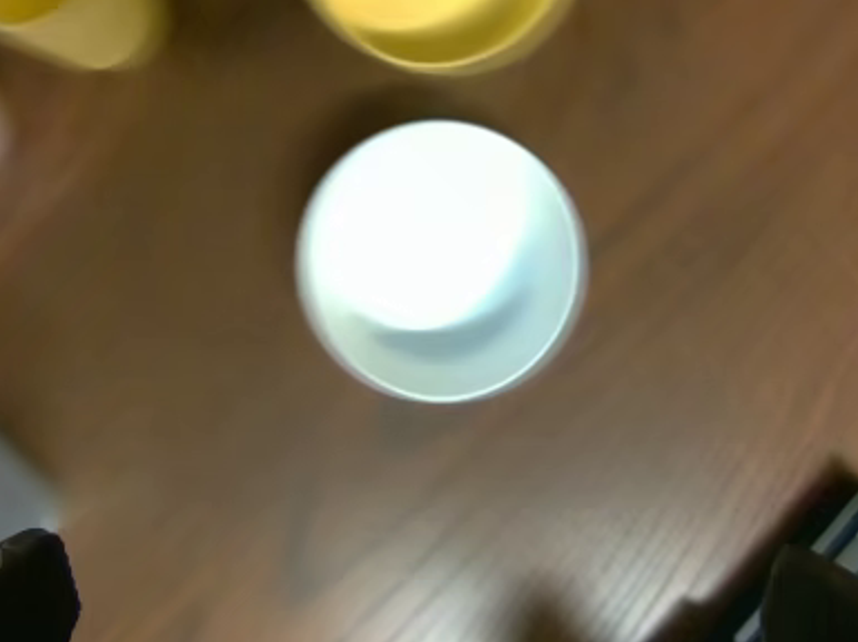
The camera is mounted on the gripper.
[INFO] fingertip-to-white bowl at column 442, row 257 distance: 10.5 inches
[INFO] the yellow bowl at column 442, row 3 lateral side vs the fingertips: right
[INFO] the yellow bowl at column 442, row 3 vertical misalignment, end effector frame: 2.9 inches up
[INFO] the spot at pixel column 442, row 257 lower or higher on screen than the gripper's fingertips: higher
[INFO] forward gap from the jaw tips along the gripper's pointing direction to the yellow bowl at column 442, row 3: 12.2 inches
